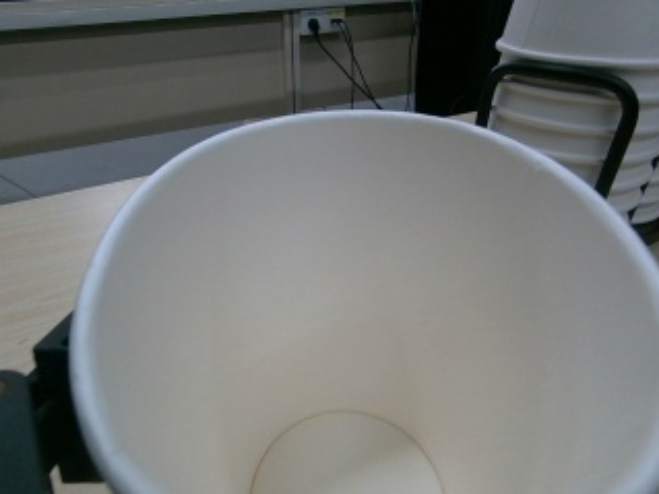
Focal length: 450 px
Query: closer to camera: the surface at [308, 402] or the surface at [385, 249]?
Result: the surface at [385, 249]
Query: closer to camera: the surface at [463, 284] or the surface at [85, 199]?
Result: the surface at [463, 284]
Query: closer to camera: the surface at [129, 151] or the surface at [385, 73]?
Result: the surface at [129, 151]
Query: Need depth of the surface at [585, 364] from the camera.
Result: 7.9 centimeters
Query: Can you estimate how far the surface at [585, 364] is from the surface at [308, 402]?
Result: 10.2 centimeters
